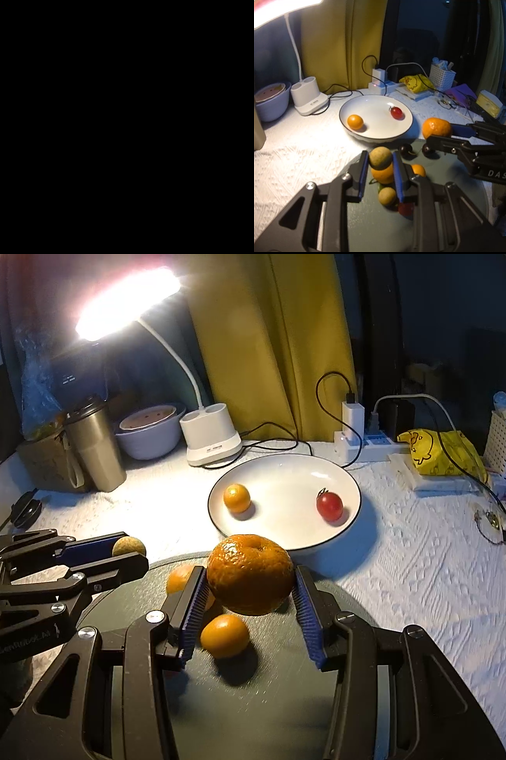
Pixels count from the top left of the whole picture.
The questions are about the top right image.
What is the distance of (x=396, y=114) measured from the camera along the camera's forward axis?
0.30m

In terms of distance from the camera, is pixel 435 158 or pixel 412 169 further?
pixel 435 158

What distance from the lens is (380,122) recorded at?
0.29 m

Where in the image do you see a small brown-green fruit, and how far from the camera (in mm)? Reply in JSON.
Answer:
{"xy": [380, 160], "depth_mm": 110}

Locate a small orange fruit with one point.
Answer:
(418, 170)

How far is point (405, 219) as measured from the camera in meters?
0.13

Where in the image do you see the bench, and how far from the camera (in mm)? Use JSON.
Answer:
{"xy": [289, 155], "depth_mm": 187}

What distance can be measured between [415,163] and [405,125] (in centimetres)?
9.7

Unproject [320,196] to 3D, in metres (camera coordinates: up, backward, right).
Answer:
(-0.048, -0.063, -0.041)

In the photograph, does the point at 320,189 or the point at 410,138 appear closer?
the point at 320,189

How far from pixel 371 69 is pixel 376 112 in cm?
19.0

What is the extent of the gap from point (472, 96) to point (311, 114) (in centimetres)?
65.7

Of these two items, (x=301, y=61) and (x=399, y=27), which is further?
(x=399, y=27)

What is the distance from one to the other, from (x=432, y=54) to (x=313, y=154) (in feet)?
2.68

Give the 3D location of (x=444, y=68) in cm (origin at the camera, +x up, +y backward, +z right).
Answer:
(26.3, -43.6, 29.2)

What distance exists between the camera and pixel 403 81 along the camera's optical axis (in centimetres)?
43.0

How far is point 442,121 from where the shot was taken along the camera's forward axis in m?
0.14

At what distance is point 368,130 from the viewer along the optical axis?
10.42 inches

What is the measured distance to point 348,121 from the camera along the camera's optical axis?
0.25 m

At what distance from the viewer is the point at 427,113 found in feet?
1.17
